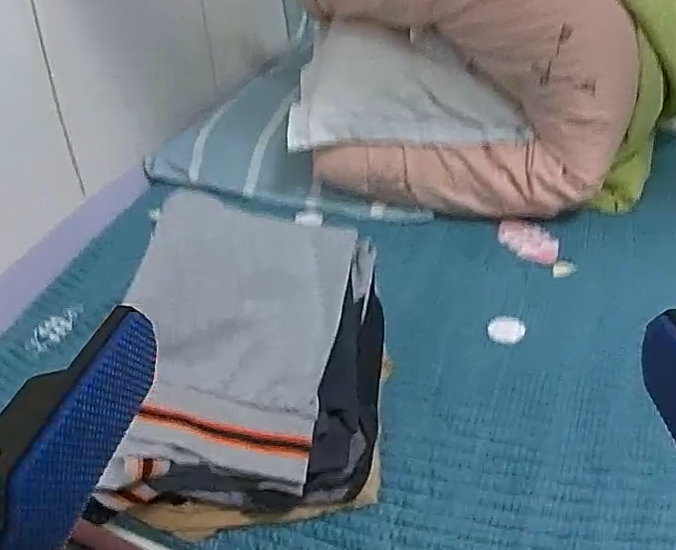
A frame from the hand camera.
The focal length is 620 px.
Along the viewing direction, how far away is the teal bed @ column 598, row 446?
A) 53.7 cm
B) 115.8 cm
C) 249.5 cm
A
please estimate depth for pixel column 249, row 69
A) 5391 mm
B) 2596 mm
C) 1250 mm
C
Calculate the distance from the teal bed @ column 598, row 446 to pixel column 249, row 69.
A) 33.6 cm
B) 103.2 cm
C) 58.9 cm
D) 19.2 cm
B
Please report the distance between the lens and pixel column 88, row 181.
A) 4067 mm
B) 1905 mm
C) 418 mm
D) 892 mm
D
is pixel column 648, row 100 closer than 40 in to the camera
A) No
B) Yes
B
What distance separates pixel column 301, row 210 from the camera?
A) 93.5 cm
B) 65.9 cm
A
